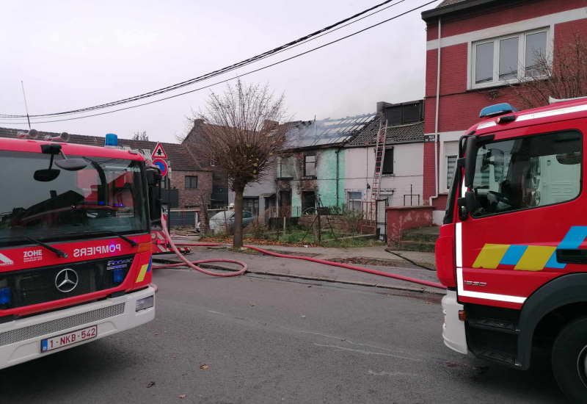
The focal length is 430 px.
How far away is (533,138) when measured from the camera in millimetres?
3715

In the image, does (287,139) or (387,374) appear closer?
(387,374)

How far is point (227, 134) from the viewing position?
13477 mm

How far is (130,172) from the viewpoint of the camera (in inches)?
198

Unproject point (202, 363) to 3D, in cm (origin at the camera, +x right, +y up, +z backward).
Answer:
(-101, -178, -471)

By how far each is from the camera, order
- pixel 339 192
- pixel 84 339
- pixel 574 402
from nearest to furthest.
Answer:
1. pixel 574 402
2. pixel 84 339
3. pixel 339 192

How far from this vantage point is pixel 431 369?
447 cm

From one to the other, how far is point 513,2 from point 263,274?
11.2 meters

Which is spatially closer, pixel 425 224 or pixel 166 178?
pixel 166 178

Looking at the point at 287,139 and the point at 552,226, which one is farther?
the point at 287,139

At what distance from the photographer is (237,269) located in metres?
10.8

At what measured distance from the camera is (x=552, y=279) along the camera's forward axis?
3486 millimetres

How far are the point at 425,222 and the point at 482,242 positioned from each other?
434 inches

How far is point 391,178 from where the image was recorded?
23.7 meters

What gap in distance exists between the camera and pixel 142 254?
4.89 m

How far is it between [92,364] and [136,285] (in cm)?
100

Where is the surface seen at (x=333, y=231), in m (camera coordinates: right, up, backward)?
(1.65, -1.23, -17.67)

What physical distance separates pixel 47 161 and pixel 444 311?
13.7 feet

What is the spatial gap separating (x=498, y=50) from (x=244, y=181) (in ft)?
29.8

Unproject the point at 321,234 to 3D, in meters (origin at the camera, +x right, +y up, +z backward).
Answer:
(1.14, -1.31, -17.19)

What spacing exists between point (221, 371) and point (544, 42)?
521 inches

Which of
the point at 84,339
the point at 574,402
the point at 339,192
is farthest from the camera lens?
the point at 339,192

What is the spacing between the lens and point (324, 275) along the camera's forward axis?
32.2 ft
